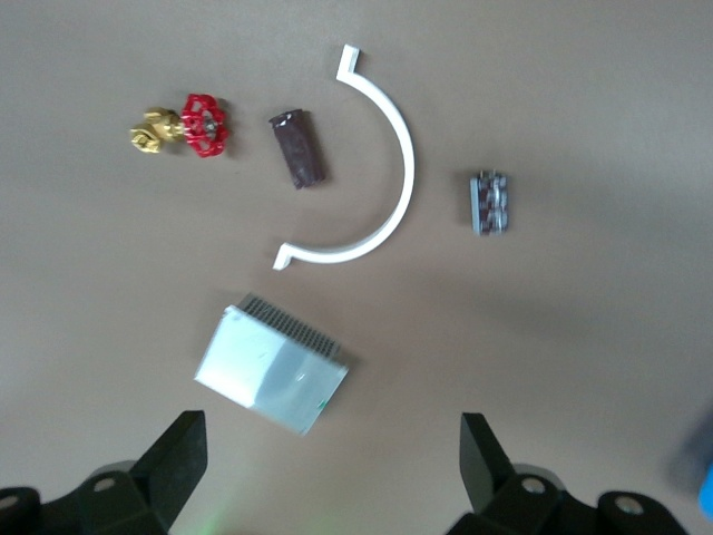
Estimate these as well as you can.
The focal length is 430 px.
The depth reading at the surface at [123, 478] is 11 cm.
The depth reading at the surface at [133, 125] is 39 cm.
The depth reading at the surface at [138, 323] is 47 cm.
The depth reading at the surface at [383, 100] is 33 cm.
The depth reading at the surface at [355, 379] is 46 cm.
